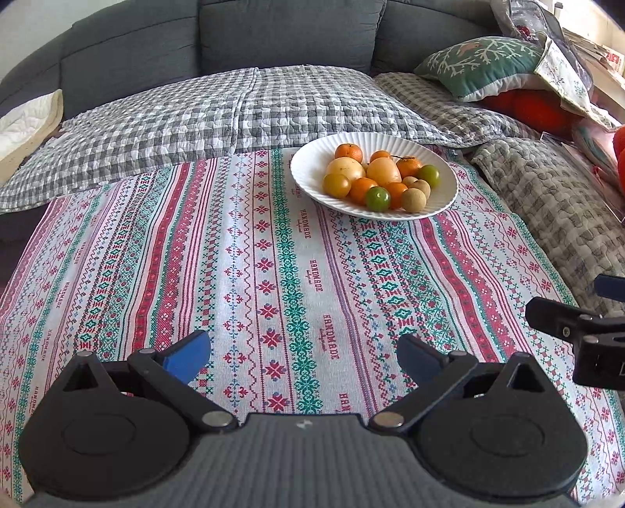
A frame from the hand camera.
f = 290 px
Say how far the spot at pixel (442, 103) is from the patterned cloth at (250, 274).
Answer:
56.1 cm
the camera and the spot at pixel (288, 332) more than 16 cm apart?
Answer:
yep
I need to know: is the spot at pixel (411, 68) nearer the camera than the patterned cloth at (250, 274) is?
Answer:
nope
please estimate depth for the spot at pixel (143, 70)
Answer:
69.3 cm
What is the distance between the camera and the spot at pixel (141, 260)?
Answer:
30.0 cm
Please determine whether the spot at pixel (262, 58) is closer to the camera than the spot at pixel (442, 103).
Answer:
nope
